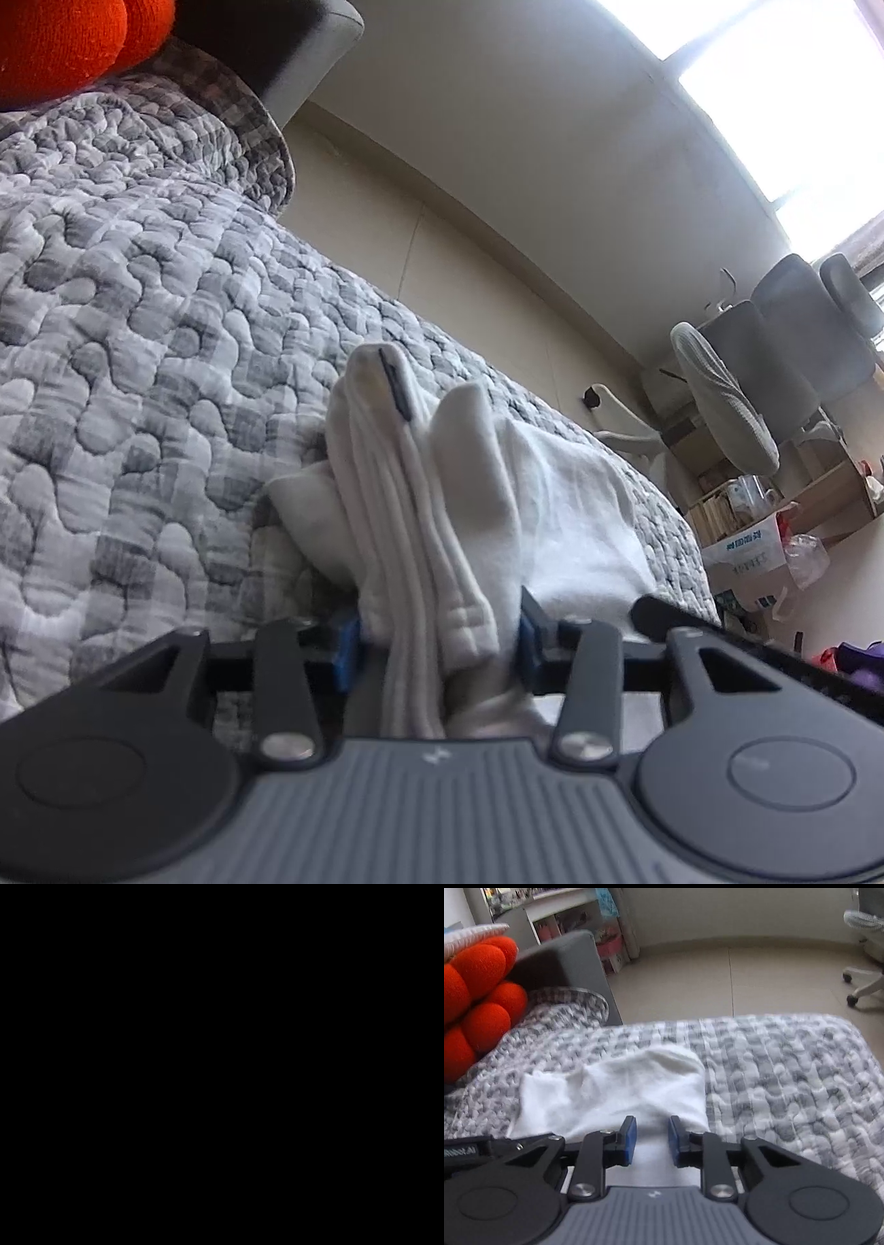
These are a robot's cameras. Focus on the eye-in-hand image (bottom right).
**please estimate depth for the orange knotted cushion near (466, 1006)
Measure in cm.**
around 36.5 cm

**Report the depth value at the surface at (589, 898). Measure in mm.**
around 1198 mm

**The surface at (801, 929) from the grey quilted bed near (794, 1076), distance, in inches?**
around 73.2 in

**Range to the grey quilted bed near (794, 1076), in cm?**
around 21.8 cm

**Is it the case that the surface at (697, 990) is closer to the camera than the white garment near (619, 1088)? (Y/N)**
N

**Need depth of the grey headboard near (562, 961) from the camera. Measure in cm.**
around 49.0 cm

